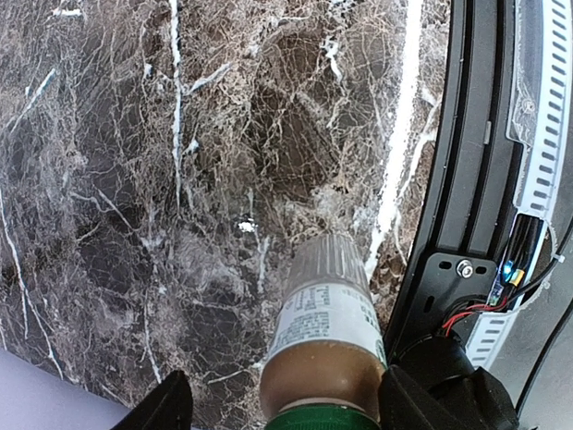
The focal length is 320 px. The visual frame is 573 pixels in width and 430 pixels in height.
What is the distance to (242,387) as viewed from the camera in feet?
0.90

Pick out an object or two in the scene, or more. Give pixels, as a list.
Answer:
- small clear bottle [325,337]

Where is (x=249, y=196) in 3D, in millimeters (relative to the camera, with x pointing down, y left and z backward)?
(-13, 26, -226)

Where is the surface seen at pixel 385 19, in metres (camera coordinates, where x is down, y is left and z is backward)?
(-0.137, -0.071, -0.187)

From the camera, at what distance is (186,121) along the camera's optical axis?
0.705ft

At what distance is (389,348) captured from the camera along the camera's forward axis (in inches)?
9.80

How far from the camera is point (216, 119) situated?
0.700 ft

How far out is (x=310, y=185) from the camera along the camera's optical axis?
0.22 metres

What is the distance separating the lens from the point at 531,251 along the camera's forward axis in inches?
8.74

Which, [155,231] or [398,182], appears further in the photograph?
[155,231]

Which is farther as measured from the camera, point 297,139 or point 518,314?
point 518,314

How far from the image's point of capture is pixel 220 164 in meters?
0.22

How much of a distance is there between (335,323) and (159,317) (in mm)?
198

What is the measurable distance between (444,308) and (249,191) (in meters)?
0.18

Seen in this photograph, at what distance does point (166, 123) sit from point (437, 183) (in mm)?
204

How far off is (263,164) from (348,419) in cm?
17.3

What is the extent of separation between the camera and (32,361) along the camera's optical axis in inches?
11.89
